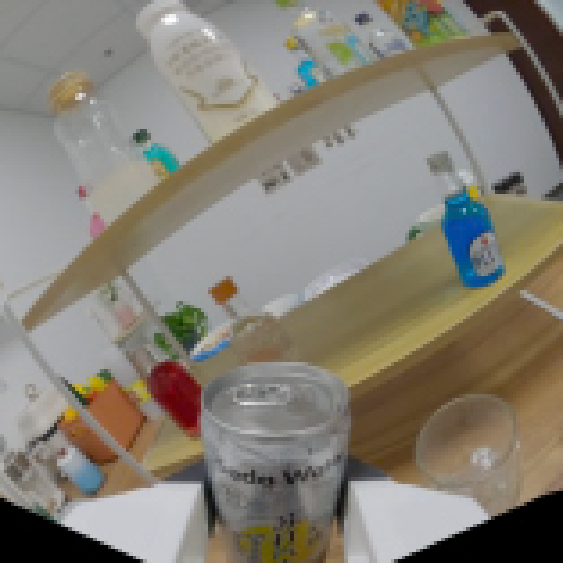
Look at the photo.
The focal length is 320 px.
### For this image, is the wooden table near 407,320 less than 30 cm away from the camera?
Yes

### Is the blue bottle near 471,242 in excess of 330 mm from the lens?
No

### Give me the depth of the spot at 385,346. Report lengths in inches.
8.3 in

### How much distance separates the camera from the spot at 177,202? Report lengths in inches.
7.5 in

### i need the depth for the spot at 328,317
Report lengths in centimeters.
31.0 cm

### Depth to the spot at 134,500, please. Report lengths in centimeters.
7.4 cm

